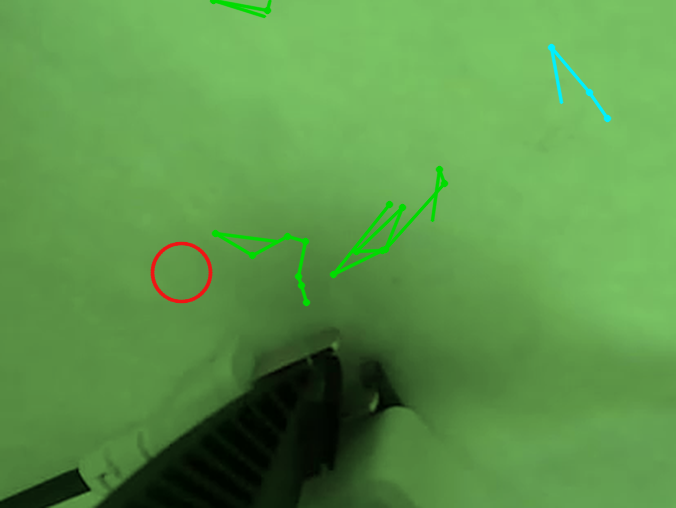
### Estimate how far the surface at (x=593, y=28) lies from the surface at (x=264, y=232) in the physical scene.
6.4 centimetres

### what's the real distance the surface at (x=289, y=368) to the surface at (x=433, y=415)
4.0 centimetres

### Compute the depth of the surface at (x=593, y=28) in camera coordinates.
11.4 centimetres

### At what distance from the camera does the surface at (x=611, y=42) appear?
11.5 centimetres

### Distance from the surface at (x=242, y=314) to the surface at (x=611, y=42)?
8.2 centimetres

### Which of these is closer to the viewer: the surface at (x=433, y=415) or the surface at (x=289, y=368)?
the surface at (x=289, y=368)

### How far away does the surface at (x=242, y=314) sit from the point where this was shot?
14.6 centimetres

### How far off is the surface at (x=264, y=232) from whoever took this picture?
13.6 centimetres

